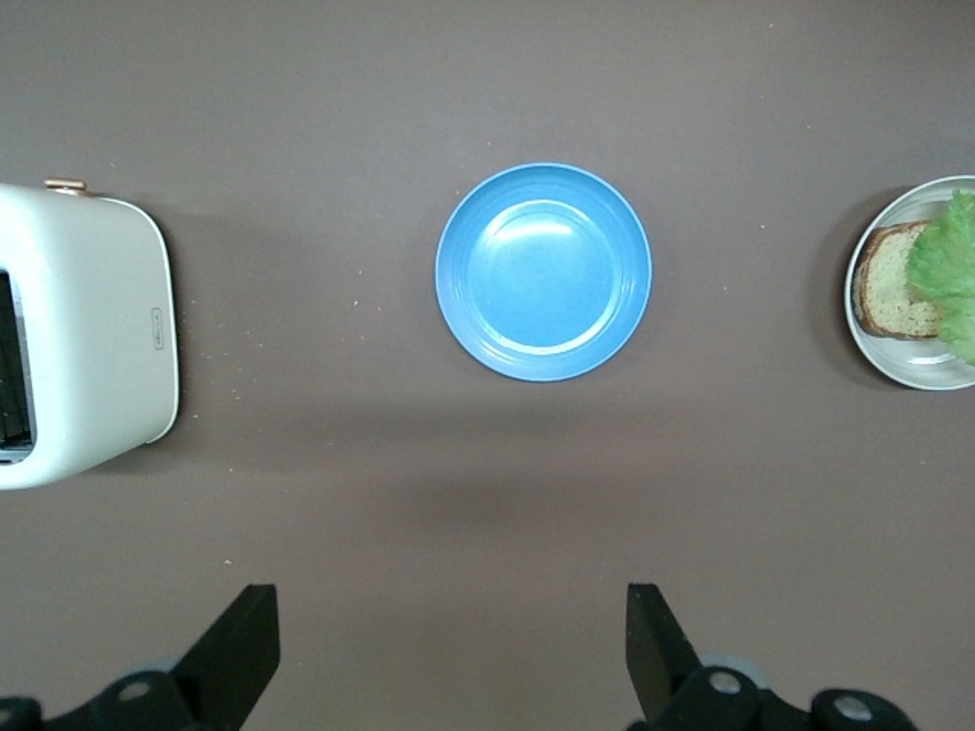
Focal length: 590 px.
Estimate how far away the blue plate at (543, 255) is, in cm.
54.6
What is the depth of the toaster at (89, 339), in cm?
48.4
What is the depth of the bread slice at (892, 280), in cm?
56.4
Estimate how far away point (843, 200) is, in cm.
55.8
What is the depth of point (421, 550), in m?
0.615
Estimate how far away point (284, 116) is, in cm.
54.3
